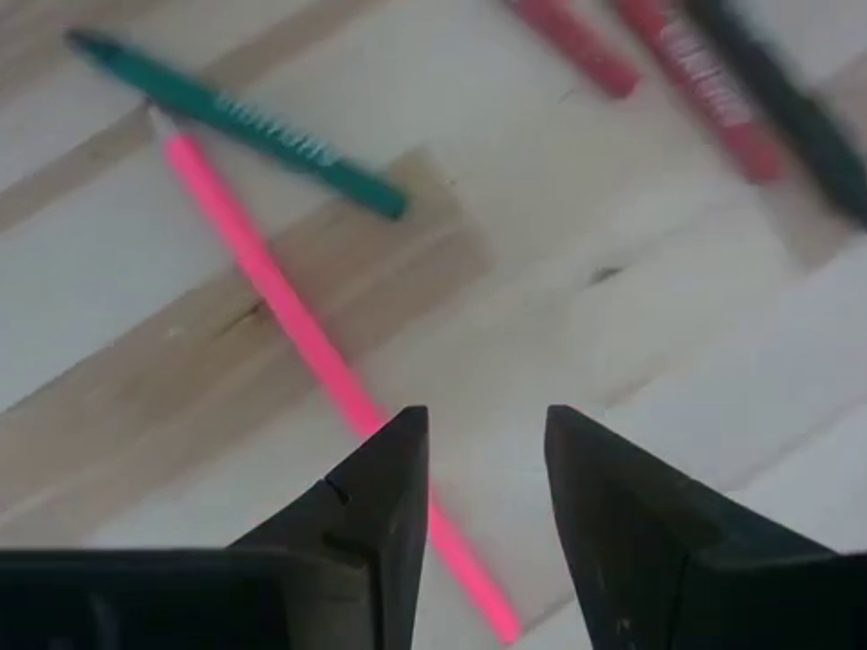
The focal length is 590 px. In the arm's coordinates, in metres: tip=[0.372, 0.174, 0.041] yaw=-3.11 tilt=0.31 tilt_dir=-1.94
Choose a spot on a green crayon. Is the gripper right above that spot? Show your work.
Green crayon: pixel (239, 120)
Going straight down, the gripper lands at: (448, 381)
Error right in the picture ≈ -0.053 m
Error up in the picture ≈ 0.067 m
Picture right, in the arm's axes = (cos(yaw), sin(yaw)) = (cos(-3.11), sin(-3.11)) = (-1.000, -0.032)
Picture up, in the arm's axes = (-sin(yaw), cos(yaw)) = (0.032, -1.000)
Move = error right · picture right + error up · picture up = -0.053 · (-1.000, -0.032) + 0.067 · (0.032, -1.000) = (0.055, -0.065) m
New position = tip + move = (0.372, 0.174) + (0.055, -0.065) = (0.427, 0.109) m
Length of the move = √(0.055² + (-0.065)²) = 0.085 m
Lined up (within 0.02 m)? 0.085 ≥ 0.02, so no
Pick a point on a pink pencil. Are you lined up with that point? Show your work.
Pink pencil: pixel (284, 287)
Going straight down, the gripper lands at: (448, 381)
Error right in the picture ≈ -0.042 m
Error up in the picture ≈ 0.025 m
Picture right, in the arm's axes = (cos(yaw), sin(yaw)) = (cos(-3.11), sin(-3.11)) = (-1.000, -0.032)
Picture up, in the arm's axes = (-sin(yaw), cos(yaw)) = (0.032, -1.000)
Move = error right · picture right + error up · picture up = -0.042 · (-1.000, -0.032) + 0.025 · (0.032, -1.000) = (0.043, -0.024) m
New position = tip + move = (0.372, 0.174) + (0.043, -0.024) = (0.415, 0.150) m
Length of the move = √(0.043² + (-0.024)²) = 0.049 m
Lined up (within 0.02 m)? 0.049 ≥ 0.02, so no
